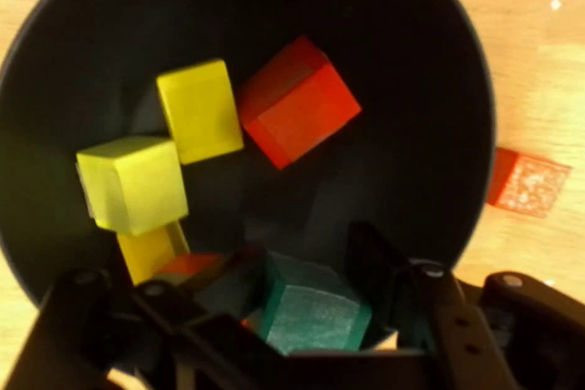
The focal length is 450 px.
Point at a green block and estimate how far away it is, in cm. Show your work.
Pixel: (316, 319)
Edge pixels: (264, 301), (371, 314)
Size in pixels = sqrt((371 - 264)^2 + (314 - 301)^2) = 108 px
Real size ≈ 3.6 cm
Distance = focal length * real size / size in pixels = 450 * 3.6 / 108 = 15.0 cm
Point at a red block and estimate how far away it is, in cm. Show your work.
Pixel: (301, 110)
Edge pixels: (249, 135), (336, 70)
Size in pixels = sqrt((336 - 249)^2 + (135 - 70)^2) = 109 px
Real size ≈ 4.2 cm
Distance = focal length * real size / size in pixels = 450 * 4.2 / 109 = 17.3 cm
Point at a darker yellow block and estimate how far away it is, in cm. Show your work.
Pixel: (201, 114)
Edge pixels: (188, 67), (213, 157)
Size in pixels = sqrt((213 - 188)^2 + (157 - 67)^2) = 93 px
Real size ≈ 3.8 cm
Distance = focal length * real size / size in pixels = 450 * 3.8 / 93 = 18.4 cm
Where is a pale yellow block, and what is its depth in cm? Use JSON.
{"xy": [152, 188], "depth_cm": 18.1}
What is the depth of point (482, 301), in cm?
12.0
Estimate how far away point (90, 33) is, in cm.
16.8
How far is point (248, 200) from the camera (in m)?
0.226
